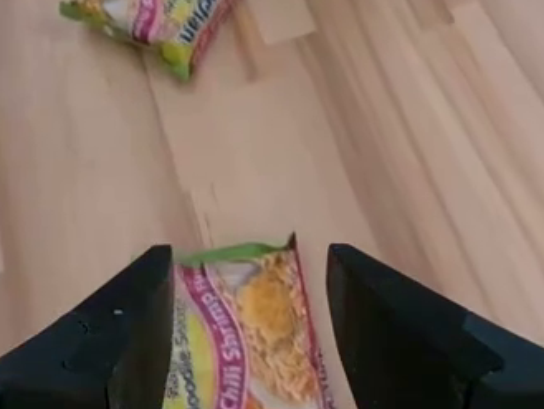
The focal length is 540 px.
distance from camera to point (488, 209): 37.2 centimetres
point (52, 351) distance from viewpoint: 6.1 centimetres
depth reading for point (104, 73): 40.8 centimetres
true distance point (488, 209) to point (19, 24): 39.1 centimetres
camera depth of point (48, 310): 35.6 centimetres
